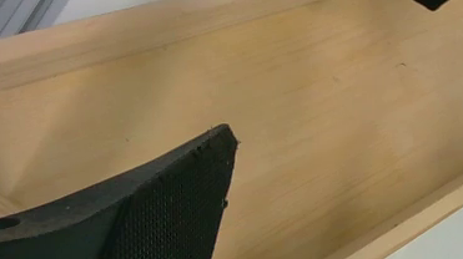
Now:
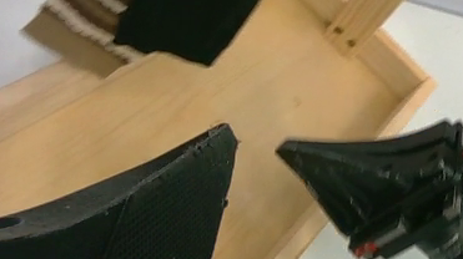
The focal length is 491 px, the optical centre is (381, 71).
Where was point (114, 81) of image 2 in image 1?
[329, 0]
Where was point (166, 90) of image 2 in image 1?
[366, 21]
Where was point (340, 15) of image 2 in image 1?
out of view
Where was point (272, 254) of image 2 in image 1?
[422, 204]
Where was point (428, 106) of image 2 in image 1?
out of view
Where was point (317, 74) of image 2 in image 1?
out of view
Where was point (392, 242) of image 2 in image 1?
out of view
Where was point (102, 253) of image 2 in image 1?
on the gripper
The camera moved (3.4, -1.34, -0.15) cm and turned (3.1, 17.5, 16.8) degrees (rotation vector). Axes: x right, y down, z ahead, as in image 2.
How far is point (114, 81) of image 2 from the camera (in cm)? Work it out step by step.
Same point in image 1: (329, 0)
Lens distortion: small
With the camera's turn undone = (329, 0) rotated by (-3.1, -17.5, -16.8) degrees = (153, 64)
Shift in x = 153 - 114 = 39 px
Pixels from centre = 153 - 381 = -228 px
Depth = (focal length * move right - pixels from centre * move ahead) / shift = (491 * 3.4 - (-228) * (-0.15)) / 39 = (1669.4 - 34.2) / 39 = 1635.2 / 39 = 41.9 cm
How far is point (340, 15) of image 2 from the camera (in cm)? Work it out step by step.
Same point in image 1: out of view, so can't triangulate
Depth ≈ 57.7 cm
